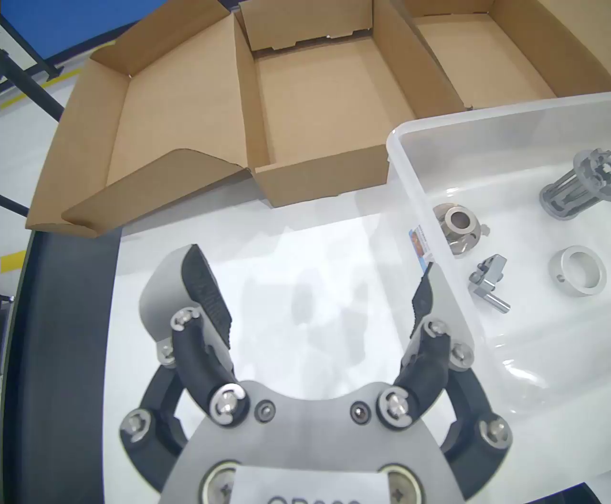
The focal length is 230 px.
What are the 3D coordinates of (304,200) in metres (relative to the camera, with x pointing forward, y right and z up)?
(0.262, 0.003, 0.060)

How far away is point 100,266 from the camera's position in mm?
337

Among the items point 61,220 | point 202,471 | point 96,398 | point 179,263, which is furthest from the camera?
point 96,398

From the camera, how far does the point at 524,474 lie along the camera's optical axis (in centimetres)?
16.6

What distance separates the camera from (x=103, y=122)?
0.977 ft

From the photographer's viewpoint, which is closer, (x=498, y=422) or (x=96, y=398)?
(x=498, y=422)

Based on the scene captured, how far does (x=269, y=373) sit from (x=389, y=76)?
0.41m

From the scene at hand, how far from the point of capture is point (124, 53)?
31.9cm

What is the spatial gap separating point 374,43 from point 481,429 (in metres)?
0.48

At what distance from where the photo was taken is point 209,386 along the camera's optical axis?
0.07 meters

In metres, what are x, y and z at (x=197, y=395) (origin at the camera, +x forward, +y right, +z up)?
(0.068, -0.032, -0.043)

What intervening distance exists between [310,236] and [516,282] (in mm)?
215

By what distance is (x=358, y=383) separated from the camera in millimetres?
207

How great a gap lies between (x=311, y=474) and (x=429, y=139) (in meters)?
0.22

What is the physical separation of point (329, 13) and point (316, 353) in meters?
0.47

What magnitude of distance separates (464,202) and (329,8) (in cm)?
35.0

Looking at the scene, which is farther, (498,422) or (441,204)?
(441,204)

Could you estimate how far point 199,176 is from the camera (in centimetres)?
20.3

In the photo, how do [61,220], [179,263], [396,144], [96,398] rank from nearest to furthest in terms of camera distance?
1. [179,263]
2. [396,144]
3. [61,220]
4. [96,398]

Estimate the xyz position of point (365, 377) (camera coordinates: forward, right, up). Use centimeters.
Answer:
(20.7, 5.9, -11.4)

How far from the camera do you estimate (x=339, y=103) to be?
0.31 metres

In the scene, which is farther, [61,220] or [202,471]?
[61,220]

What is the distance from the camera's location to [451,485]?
0.05 metres
